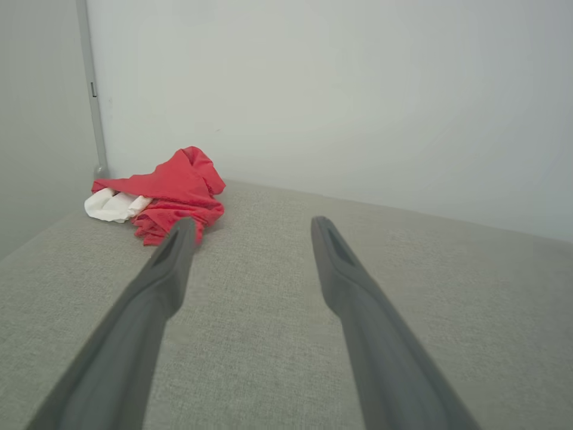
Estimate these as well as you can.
Next: point (97, 267) or point (252, 126), which is closer to the camera?
a) point (97, 267) b) point (252, 126)
Answer: a
I'd like the distance from the camera to the garment at (170, 191).
a) 0.360 m b) 0.560 m
Answer: a
Point (350, 56) nearer to the lens than point (19, 275)?
a) Yes b) No
Answer: b
Give the depth of point (465, 268) relative to the camera.
a) 0.377 m b) 0.190 m
Answer: a
